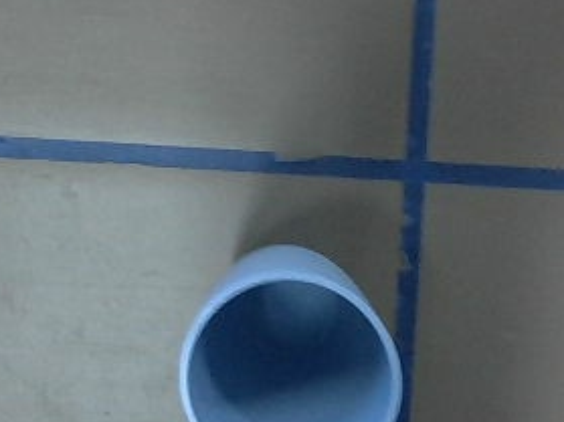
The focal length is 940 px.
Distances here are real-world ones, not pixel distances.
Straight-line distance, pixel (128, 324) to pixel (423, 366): 12.3 cm.
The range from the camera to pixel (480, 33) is 36.3 cm.
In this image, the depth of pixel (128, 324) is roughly 38.5 cm.
